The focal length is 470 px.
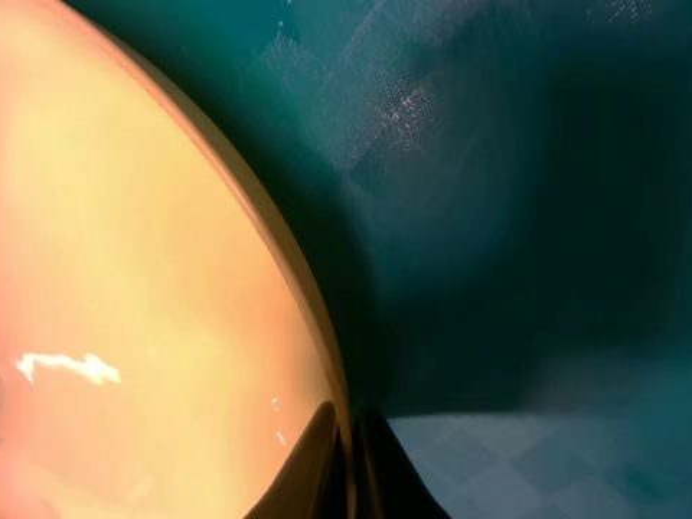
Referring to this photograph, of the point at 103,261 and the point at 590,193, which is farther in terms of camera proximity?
the point at 103,261

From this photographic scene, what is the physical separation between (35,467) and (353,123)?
14.8cm

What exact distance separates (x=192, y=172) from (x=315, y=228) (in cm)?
2.6

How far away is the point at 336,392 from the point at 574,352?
0.046m

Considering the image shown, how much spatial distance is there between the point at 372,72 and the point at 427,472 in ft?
0.277

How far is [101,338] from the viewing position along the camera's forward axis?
115 mm

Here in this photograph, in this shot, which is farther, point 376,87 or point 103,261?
point 103,261

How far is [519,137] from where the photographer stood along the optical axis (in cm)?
7.5

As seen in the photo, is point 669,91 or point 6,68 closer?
point 669,91

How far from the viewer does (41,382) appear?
0.129m

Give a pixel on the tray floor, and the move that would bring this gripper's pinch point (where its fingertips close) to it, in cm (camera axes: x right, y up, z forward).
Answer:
(583,216), offset (3.9, 4.1, -1.9)

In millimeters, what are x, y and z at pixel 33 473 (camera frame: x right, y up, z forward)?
(-99, -68, 148)

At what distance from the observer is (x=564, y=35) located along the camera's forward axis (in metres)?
0.068

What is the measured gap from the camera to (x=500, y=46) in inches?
2.80

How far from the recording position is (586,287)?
0.080 m

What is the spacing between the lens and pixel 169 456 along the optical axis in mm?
123

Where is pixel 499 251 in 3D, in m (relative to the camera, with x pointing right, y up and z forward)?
(0.027, 0.001, 0.082)

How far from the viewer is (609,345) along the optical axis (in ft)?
0.271
